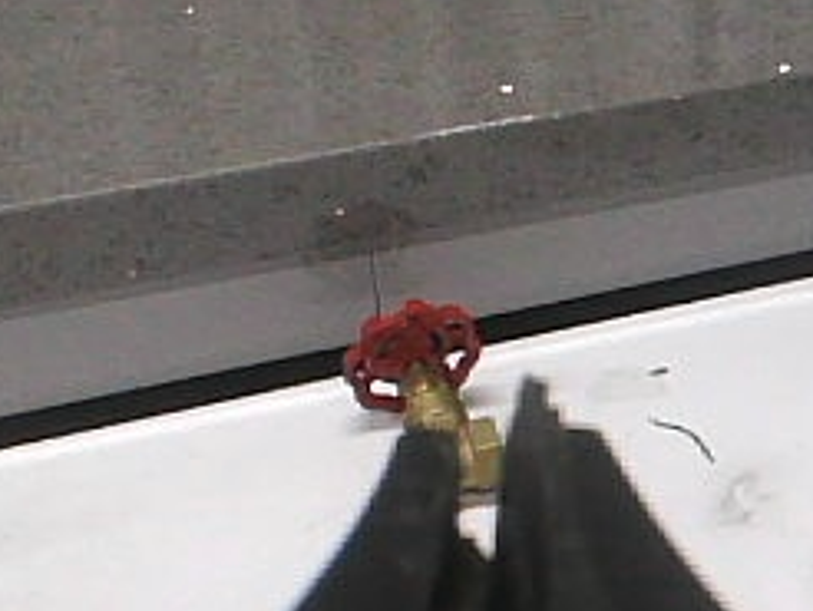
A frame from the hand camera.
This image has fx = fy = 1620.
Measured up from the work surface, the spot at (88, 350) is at 3cm.
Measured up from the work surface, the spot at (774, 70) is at 10cm.
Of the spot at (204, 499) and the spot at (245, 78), the spot at (204, 499) is lower.
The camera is 33cm above the work surface.
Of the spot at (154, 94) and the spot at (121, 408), the spot at (154, 94) is higher.
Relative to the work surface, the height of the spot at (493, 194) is 7cm.
